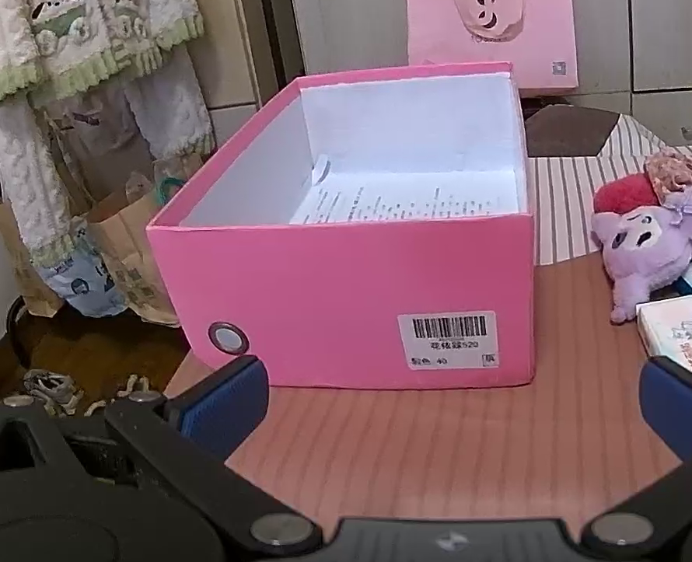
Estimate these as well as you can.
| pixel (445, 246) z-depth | 26.4 cm. |
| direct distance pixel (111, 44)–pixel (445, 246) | 101.9 cm. |
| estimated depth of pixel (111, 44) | 102.0 cm. |
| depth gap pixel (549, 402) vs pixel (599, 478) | 4.9 cm. |
